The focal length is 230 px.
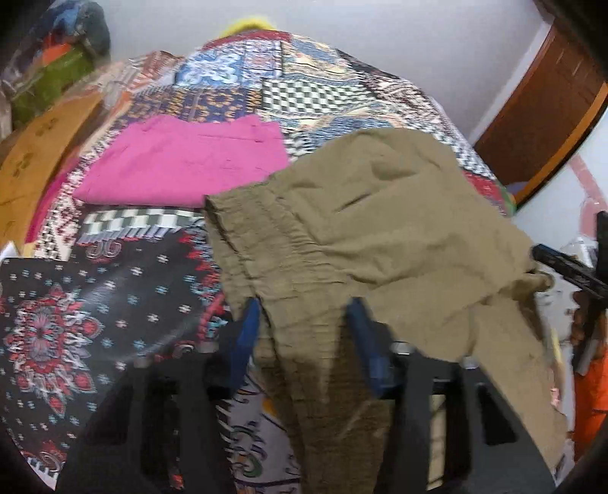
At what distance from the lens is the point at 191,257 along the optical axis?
6.23 inches

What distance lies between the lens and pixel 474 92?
125.3 centimetres

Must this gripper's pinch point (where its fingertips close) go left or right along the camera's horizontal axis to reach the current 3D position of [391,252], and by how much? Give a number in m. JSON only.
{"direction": "right", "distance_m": 0.056}

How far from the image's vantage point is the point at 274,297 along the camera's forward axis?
12.2cm

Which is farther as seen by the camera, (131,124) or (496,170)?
(496,170)

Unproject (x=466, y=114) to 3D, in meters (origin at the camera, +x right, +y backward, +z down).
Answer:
(1.457, -1.490, -1.178)

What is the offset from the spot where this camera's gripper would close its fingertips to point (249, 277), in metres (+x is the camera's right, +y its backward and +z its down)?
(-0.032, -0.001, -0.016)

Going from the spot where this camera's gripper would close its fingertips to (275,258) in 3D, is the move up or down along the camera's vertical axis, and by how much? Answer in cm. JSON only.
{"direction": "up", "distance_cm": 2.7}

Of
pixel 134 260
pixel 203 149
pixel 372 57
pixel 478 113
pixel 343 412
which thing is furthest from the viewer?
pixel 478 113

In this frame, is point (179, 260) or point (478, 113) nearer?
point (179, 260)

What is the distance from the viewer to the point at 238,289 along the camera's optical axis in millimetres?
129

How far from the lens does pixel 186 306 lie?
13.1cm

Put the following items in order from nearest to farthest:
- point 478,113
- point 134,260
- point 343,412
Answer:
1. point 343,412
2. point 134,260
3. point 478,113

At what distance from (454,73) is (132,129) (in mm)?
1999

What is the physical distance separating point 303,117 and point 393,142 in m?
0.188

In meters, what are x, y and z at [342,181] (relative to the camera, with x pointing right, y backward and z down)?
(0.032, -0.191, -0.054)

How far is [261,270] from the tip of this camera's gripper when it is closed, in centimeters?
3.2

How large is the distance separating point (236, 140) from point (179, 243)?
0.515 feet

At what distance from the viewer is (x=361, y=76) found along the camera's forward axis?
1.321ft

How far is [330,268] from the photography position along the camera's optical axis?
0.448ft

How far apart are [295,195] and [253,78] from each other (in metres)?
0.339

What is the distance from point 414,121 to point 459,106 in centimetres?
183.8

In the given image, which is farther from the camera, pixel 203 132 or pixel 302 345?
pixel 203 132

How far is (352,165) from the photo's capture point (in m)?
0.202

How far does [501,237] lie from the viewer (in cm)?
19.1

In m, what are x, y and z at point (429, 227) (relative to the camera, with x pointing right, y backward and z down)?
(0.091, -0.152, -0.012)

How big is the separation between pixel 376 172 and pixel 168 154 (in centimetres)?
21.5
